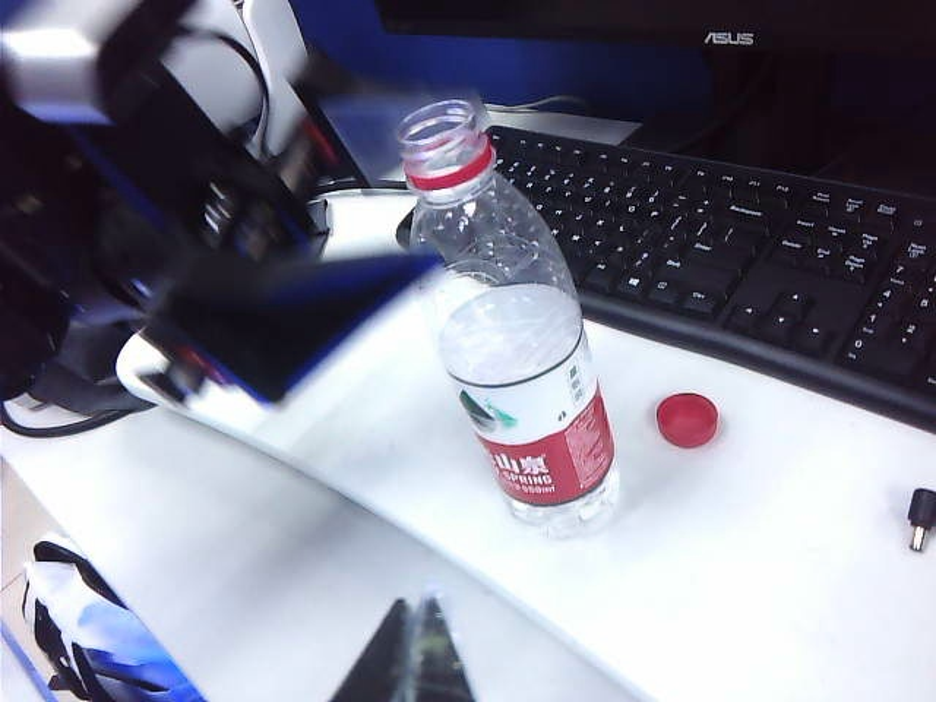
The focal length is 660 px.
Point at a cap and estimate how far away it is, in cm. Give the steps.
Position in the image: (686, 419)
Endpoints: (657, 420), (718, 420)
Apparent span = 718 − 657 = 61 px
True span ≈ 3.3 cm
Distance from the camera = focal length × true span ÷ apparent span = 660 × 3.3 ÷ 61 = 35.7 cm
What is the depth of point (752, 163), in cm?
48.1
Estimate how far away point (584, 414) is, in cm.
29.1
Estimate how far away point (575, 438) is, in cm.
29.5
